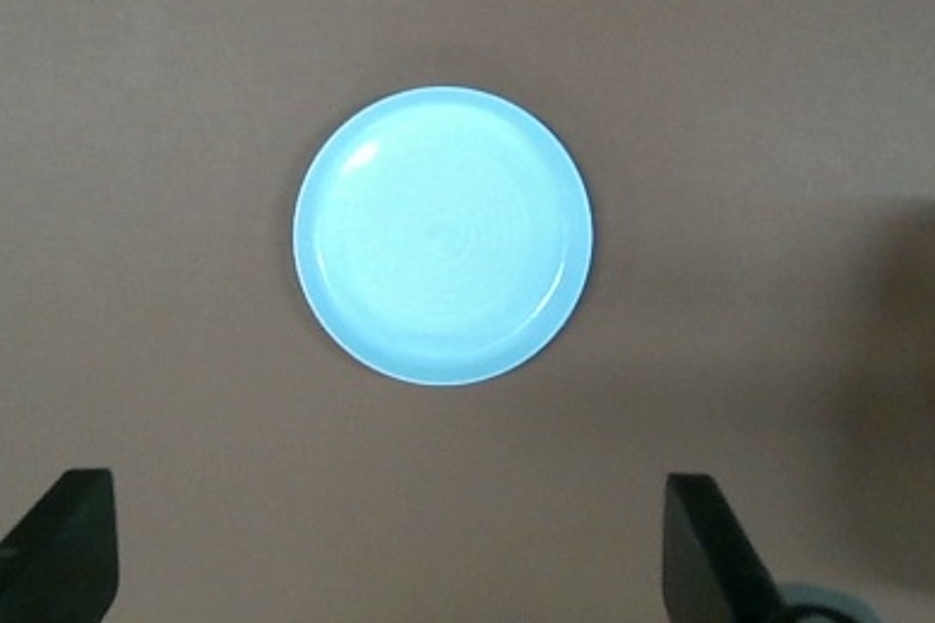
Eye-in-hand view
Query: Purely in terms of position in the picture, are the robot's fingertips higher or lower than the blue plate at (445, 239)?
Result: In the picture, the robot's fingertips appear lower than the blue plate at (445, 239).
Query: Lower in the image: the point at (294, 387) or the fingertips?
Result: In the image, the fingertips appear lower than the point at (294, 387).
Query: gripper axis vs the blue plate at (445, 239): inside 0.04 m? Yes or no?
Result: yes
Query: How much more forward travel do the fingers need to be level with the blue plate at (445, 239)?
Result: Something like 43.0 cm.
